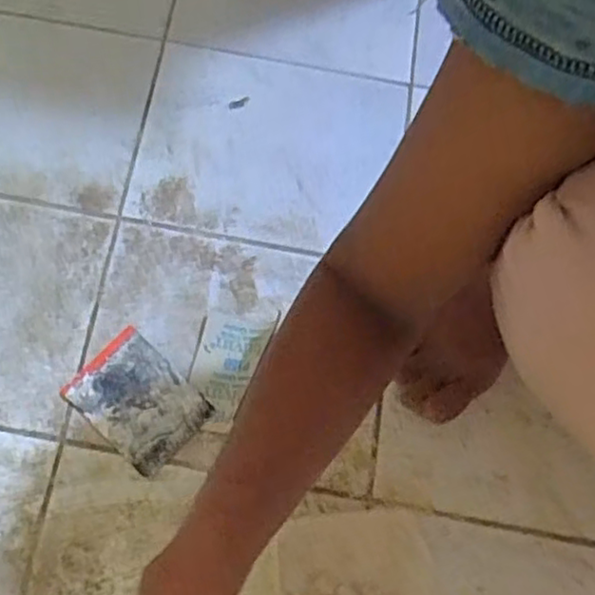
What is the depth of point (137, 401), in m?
0.551
